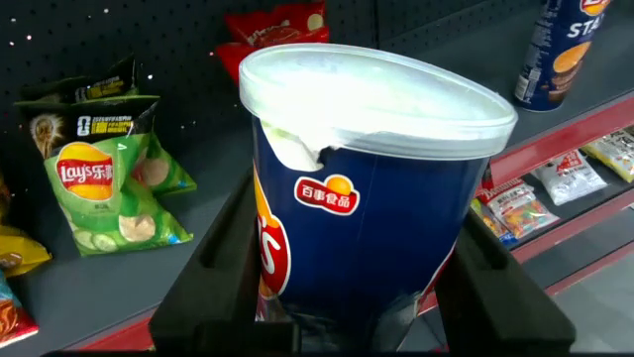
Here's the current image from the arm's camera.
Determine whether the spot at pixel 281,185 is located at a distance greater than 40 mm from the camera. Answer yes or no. Yes.
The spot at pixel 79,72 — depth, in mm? 467 mm.
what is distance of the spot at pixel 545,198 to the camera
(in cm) 84.4 cm.
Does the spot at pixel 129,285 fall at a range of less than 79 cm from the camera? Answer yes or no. Yes.
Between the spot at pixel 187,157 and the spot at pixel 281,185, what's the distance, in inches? 21.2 in.
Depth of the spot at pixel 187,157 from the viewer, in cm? 57.3 cm.
